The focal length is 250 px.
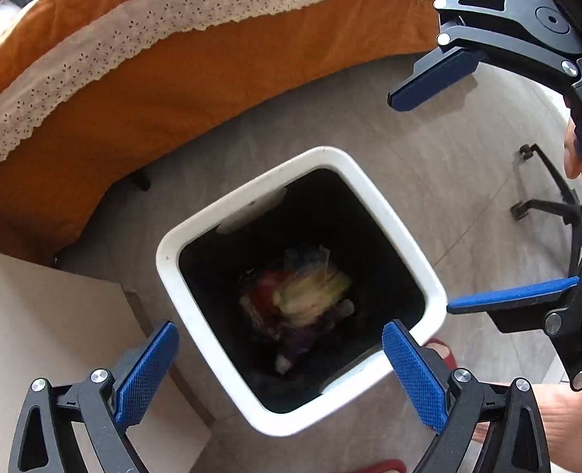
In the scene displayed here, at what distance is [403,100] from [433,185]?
56.4cm

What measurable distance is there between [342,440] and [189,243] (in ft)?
1.63

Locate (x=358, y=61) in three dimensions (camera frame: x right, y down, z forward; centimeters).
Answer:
(17.2, -44.0, 50.4)

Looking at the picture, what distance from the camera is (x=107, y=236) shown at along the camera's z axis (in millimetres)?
506

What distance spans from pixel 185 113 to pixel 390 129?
1.720 feet

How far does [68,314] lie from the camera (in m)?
0.21

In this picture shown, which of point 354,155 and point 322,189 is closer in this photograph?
point 322,189

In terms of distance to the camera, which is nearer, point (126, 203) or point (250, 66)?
point (250, 66)

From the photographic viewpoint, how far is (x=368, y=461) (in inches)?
14.66

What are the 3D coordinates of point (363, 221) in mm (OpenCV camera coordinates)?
(75, -16, 252)

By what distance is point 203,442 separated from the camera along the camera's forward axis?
0.934ft

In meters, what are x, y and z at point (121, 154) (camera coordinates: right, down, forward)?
(-0.296, -0.152, 0.356)

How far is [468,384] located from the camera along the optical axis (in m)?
0.06

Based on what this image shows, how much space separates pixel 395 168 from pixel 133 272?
67.2 centimetres

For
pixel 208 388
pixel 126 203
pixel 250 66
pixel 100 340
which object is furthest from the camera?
pixel 126 203

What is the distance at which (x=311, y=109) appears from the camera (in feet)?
2.06

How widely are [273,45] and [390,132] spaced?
16.22 inches

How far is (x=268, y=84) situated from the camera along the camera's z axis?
0.44m

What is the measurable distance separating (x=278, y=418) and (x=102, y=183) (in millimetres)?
477

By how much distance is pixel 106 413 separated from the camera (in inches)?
1.64

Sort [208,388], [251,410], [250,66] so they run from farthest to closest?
[208,388] → [250,66] → [251,410]

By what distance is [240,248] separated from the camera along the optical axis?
0.32m

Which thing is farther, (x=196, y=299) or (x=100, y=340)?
(x=100, y=340)
